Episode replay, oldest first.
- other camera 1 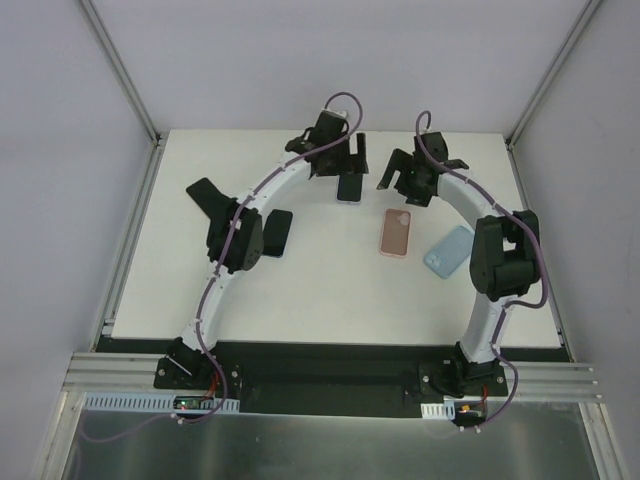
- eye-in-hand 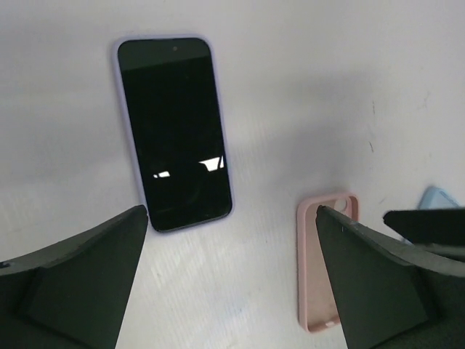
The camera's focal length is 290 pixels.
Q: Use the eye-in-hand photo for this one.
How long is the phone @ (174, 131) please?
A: About 14.6 centimeters.
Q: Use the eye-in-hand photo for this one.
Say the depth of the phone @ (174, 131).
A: About 22.1 centimeters.
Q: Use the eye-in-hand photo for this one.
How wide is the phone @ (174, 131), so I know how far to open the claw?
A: About 6.9 centimeters.
